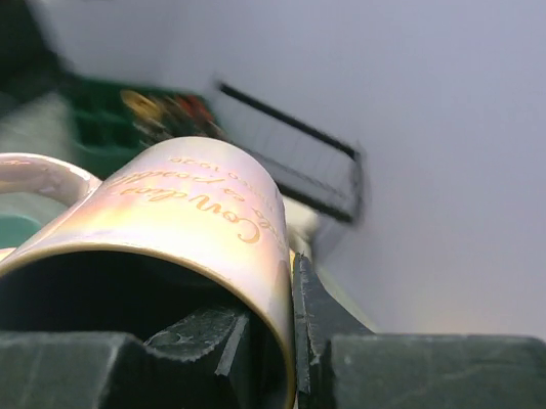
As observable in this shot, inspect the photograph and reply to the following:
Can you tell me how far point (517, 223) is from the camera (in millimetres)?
563

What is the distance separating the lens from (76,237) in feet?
0.30

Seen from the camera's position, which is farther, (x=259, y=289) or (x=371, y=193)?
(x=371, y=193)

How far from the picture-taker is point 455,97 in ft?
1.91

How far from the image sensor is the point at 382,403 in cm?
3.0

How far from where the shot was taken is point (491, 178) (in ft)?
1.88

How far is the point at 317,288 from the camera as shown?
0.11m

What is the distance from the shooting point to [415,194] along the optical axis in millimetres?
657

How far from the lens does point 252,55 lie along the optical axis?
2.667 feet

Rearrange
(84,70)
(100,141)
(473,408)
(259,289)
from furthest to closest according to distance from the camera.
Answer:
(84,70), (100,141), (259,289), (473,408)

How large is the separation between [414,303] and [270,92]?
48.5 centimetres

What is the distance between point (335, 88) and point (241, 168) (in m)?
0.60

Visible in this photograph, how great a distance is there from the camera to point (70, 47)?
894 millimetres

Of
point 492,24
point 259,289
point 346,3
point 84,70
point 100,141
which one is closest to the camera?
point 259,289

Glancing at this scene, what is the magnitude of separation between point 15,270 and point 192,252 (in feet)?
0.18

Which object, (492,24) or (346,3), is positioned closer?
(492,24)

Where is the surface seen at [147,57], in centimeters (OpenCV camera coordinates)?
(-31.7, -37.1, 103.9)

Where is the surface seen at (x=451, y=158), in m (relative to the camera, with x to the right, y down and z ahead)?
(0.274, -0.070, 0.606)

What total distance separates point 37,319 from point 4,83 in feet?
0.69

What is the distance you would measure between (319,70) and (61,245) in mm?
690

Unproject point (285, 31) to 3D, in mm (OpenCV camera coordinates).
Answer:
(23, -320, 749)

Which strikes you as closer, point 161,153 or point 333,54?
point 161,153
